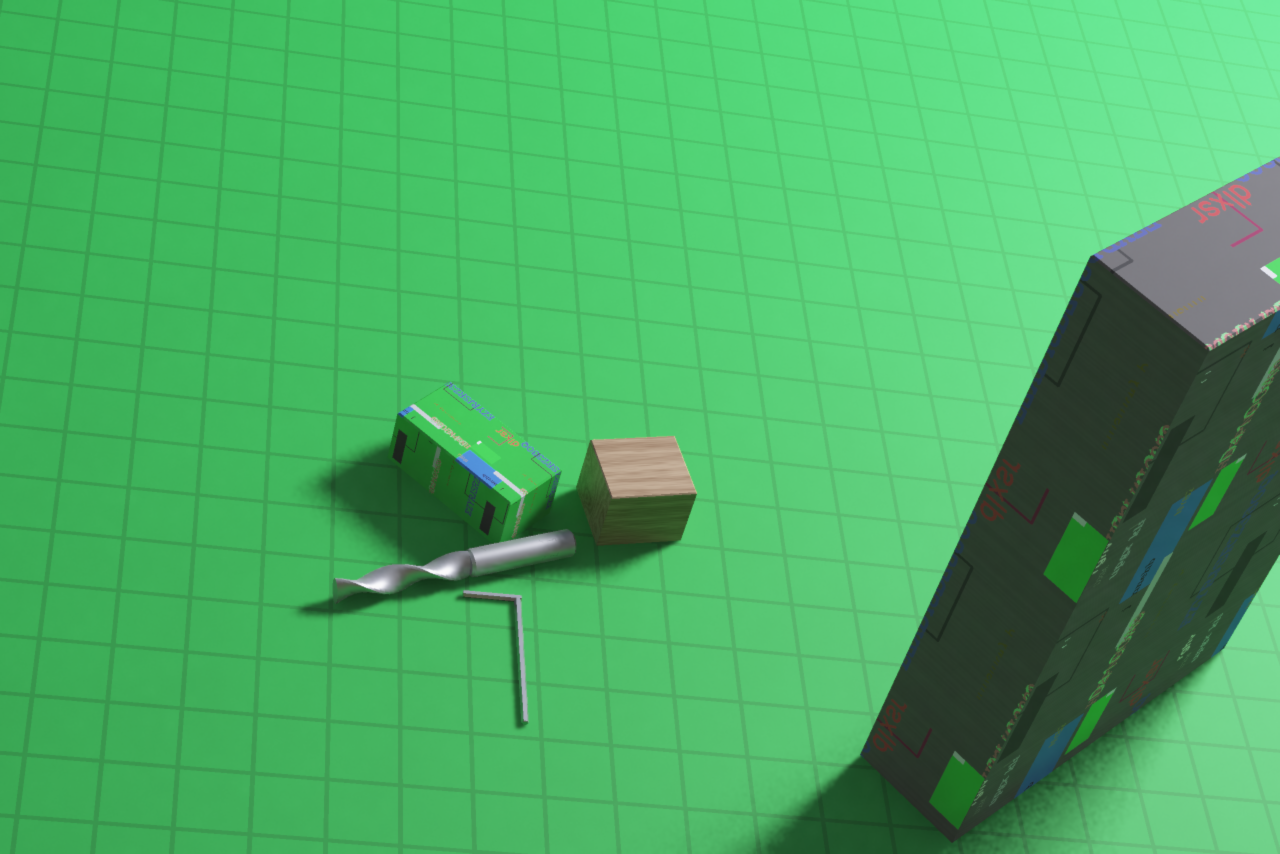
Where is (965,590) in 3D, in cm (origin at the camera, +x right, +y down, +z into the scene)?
(12.5, 6.3, 98.7)

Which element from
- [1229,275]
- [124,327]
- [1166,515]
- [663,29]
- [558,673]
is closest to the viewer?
[1229,275]

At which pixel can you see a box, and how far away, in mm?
(474, 463), 1099 mm

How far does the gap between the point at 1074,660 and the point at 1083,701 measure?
0.058 m

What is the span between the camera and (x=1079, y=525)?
3.050 ft

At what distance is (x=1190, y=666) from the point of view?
3.742ft

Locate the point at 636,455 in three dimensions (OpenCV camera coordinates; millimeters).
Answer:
(-2, 12, 1122)

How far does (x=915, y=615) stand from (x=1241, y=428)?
0.755 ft

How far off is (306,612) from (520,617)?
3.54 inches

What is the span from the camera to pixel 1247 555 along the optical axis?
1080 mm

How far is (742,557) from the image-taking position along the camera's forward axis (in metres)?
1.137

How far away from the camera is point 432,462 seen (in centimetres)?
111.0

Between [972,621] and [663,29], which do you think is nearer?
[972,621]

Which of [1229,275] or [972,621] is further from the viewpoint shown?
[972,621]

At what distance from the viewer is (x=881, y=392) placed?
48.67 inches

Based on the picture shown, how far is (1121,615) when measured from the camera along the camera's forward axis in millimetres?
1000

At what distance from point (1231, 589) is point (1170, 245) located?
256mm

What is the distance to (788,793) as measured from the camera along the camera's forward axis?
1.048 meters
